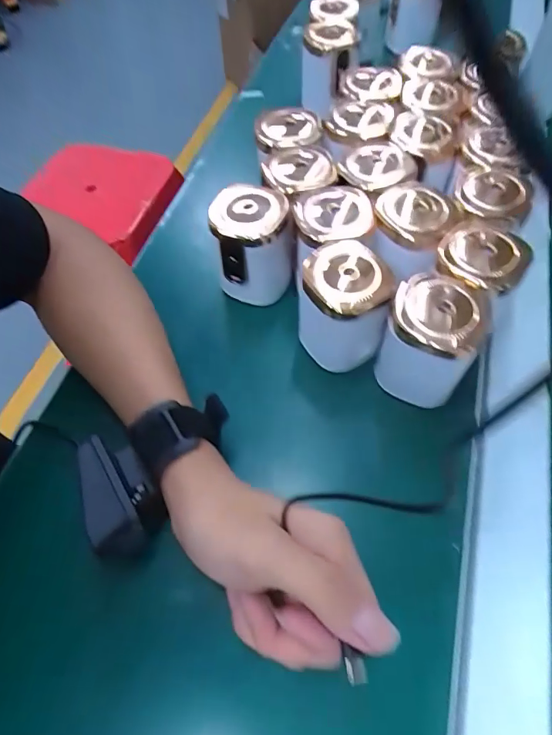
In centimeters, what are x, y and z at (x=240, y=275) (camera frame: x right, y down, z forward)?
(-2.7, -7.0, 33.7)

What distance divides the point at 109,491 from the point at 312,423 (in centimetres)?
16.6

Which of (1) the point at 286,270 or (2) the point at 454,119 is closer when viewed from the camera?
(1) the point at 286,270

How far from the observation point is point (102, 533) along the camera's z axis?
0.232m

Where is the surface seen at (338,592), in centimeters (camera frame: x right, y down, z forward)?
(2.6, 9.5, 18.6)

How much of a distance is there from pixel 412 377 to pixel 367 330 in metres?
0.045

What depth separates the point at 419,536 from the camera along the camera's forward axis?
0.348 m

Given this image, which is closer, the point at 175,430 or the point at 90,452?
the point at 175,430

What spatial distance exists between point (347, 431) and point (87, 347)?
20.1 centimetres

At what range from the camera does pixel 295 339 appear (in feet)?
1.129

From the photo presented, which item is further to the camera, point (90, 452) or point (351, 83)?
point (351, 83)

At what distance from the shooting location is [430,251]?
302mm

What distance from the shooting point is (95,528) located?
23.2 cm

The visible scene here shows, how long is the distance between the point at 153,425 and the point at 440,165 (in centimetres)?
30.4

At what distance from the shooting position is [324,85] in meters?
0.589

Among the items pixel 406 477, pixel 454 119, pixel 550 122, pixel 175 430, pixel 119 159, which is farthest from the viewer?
pixel 119 159

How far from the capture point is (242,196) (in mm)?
328

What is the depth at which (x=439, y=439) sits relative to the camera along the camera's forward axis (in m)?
0.322

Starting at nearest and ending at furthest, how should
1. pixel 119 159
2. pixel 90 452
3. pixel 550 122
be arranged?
1. pixel 90 452
2. pixel 550 122
3. pixel 119 159

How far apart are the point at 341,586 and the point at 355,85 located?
0.411 metres

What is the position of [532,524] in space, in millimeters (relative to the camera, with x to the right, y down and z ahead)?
(150, 92, 259)

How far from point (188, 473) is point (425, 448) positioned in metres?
0.186

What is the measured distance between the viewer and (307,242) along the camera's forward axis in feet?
1.009
